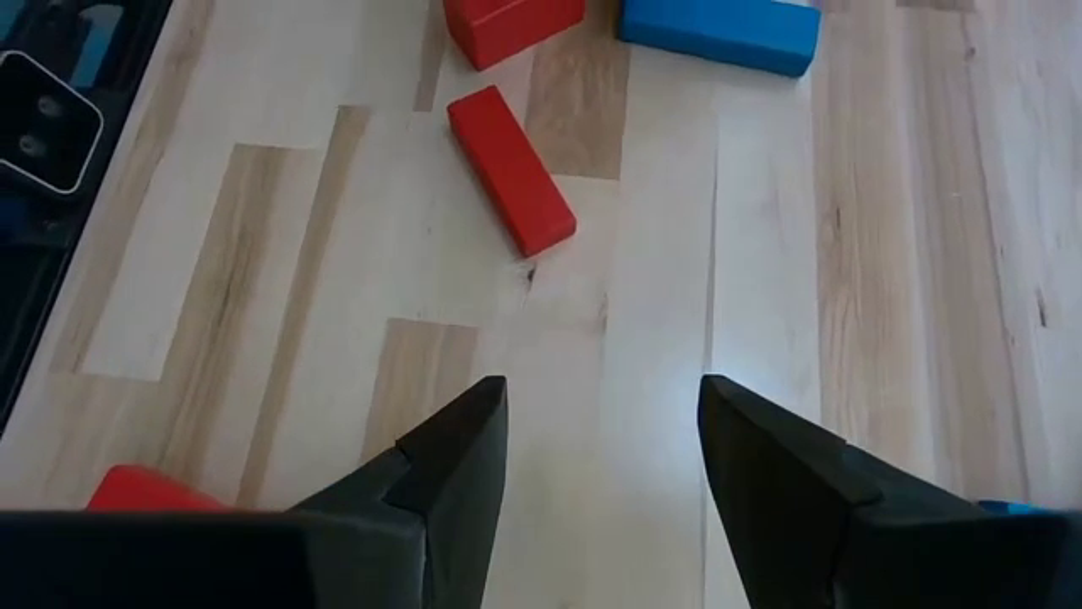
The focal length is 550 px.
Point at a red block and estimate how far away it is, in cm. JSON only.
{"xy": [528, 200], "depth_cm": 22.5}
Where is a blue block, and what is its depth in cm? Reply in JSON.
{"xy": [756, 34], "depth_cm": 25.0}
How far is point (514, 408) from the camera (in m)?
0.215
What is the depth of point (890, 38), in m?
0.267
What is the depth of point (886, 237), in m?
0.237
